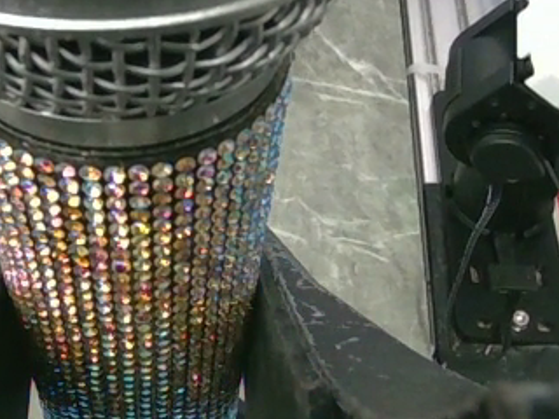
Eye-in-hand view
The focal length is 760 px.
Q: Given point <222, 322> and point <489, 283>, return the one closer to the camera.
A: Point <222, 322>
Q: Which is closest to the camera between point <191, 156> and point <493, 16>?
A: Point <191, 156>
Q: Depth estimate for point <418, 357>, please.
A: 3.5 in
Q: Roughly how much farther back than point <552, 95> is point <357, 130>?
A: 7.2 in
Q: Kindly provide the distance between point <357, 130> and point <493, 16>.
A: 6.7 in
